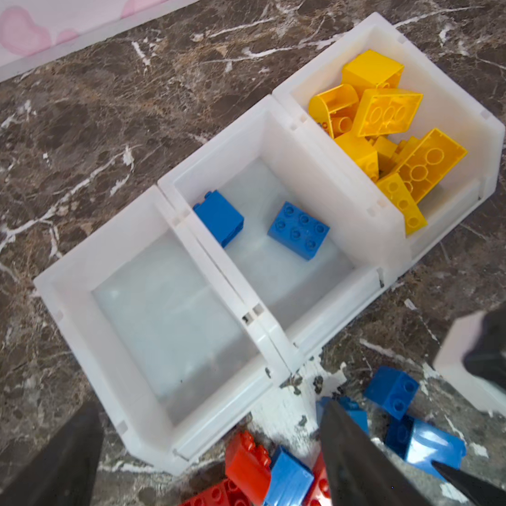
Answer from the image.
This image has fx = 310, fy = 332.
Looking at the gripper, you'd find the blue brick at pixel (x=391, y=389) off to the right in this shot.
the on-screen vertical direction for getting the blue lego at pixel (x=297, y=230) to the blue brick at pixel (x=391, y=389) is down
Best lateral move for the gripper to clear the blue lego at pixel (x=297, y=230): left.
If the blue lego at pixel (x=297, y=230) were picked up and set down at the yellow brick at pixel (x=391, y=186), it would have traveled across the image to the right.
